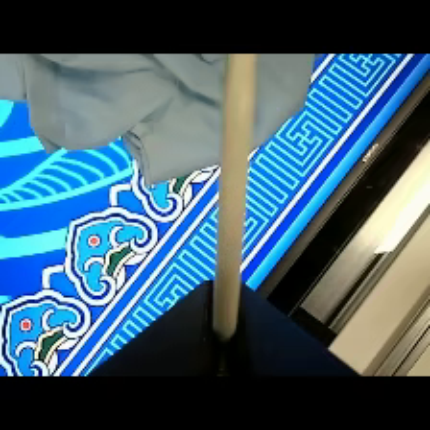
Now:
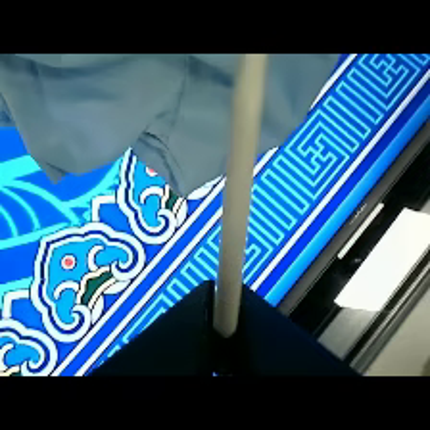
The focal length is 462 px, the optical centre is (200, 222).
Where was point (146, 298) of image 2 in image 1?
[161, 266]
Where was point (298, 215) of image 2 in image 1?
[289, 191]
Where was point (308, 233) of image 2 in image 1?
[298, 205]
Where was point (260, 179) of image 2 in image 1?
[254, 162]
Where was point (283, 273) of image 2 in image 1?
[278, 241]
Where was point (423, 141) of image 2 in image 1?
[398, 120]
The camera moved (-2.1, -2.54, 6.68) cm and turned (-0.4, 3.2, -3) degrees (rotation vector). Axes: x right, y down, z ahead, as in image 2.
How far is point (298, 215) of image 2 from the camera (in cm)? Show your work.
Same point in image 1: (289, 191)
Lens distortion: small
Without the rotation = (289, 191) rotated by (0.4, -3.2, 3) degrees = (264, 192)
Shift in x = 264 - 298 = -34 px
Pixels from centre = 264 - 200 = 64 px
Depth = (focal length * move right - pixels from centre * move ahead) / shift = (462 * (-2.1) - 64 * 6.68) / (-34) = (-970.2 - 427.52) / (-34) = -1397.72 / (-34) = 41.1 cm
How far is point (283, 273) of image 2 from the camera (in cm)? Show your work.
Same point in image 1: (278, 241)
Lens distortion: small
Without the rotation = (278, 241) rotated by (0.4, -3.2, 3) degrees = (251, 241)
Shift in x = 251 - 283 = -32 px
Pixels from centre = 251 - 200 = 51 px
Depth = (focal length * move right - pixels from centre * move ahead) / shift = (462 * (-2.1) - 51 * 6.68) / (-32) = (-970.2 - 340.68) / (-32) = -1310.88 / (-32) = 41.0 cm
